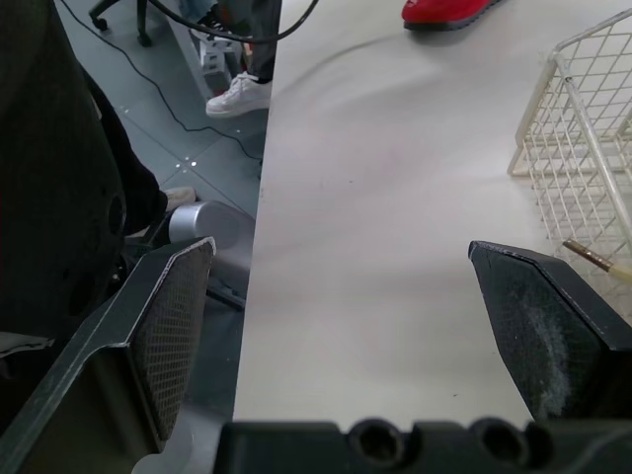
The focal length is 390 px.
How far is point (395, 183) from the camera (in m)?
0.303
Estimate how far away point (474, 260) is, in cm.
10.2
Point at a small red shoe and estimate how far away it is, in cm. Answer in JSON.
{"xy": [439, 15], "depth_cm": 35.3}
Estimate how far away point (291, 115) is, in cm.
36.4
